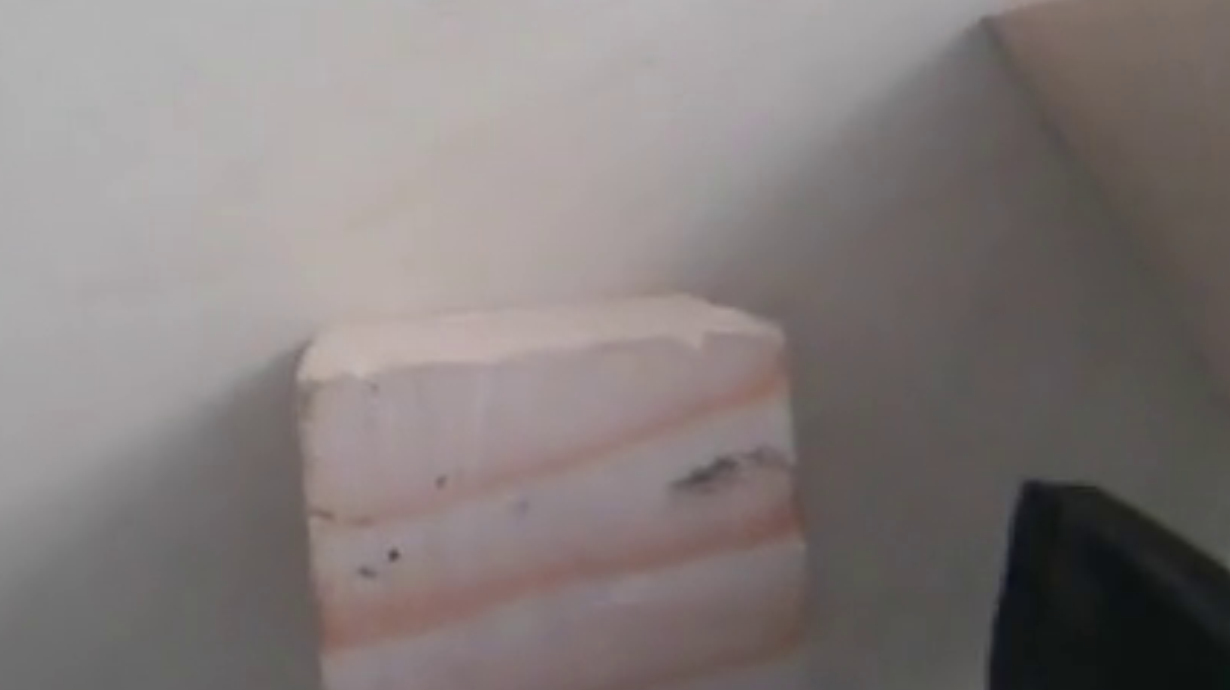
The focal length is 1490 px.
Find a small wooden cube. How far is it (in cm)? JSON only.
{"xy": [557, 542], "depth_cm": 15.0}
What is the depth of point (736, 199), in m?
0.200
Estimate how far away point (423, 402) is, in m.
0.149
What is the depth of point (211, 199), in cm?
19.8
